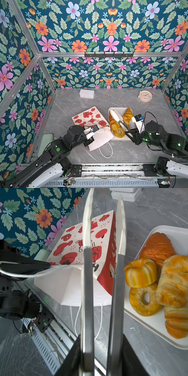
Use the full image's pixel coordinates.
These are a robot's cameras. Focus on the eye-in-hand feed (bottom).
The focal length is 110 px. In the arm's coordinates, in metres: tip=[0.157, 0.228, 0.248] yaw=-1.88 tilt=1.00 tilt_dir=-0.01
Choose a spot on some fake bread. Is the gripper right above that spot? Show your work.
Fake bread: at (174, 278)
Going straight down, the gripper lands at: (99, 339)
Gap right in the picture ~ 0.106 m
Gap up in the picture ~ 0.103 m
Picture right, in the arm's axes = (cos(yaw), sin(yaw)) = (cos(-1.88), sin(-1.88)) = (-0.304, -0.953)
Picture up, in the arm's axes = (-sin(yaw), cos(yaw)) = (0.953, -0.304)
Move = gap right * picture right + gap up * picture up = 0.106 * (-0.304, -0.953) + 0.103 * (0.953, -0.304) = (0.066, -0.132) m
Target = tip + move = (0.157, 0.228) + (0.066, -0.132) = (0.223, 0.096) m
Length of the move = sqrt(0.066**2 + (-0.132)**2) = 0.148 m
Lined up (within 0.02 m)? 0.148 >= 0.02, so no
